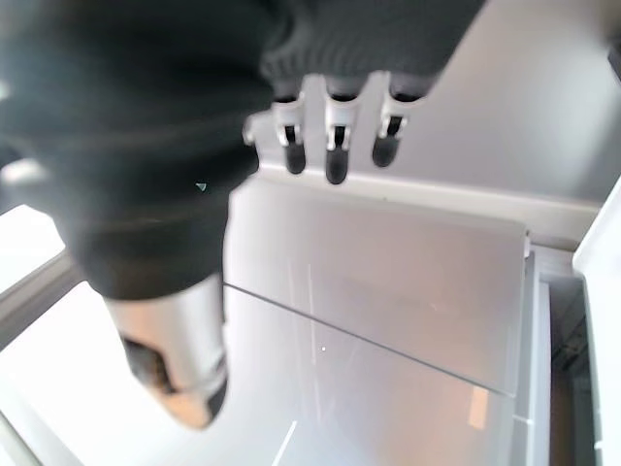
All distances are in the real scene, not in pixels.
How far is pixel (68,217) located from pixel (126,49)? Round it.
The distance is about 4 cm.

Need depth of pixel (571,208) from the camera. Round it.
That's 70 cm.

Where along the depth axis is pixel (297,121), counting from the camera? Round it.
Around 17 cm.

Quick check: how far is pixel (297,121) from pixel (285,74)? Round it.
Looks like 9 cm.

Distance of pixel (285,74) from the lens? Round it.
It's roughly 8 cm from the lens.

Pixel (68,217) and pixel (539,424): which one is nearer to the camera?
Pixel (68,217) is closest.

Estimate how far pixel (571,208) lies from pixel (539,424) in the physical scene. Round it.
I get 49 cm.

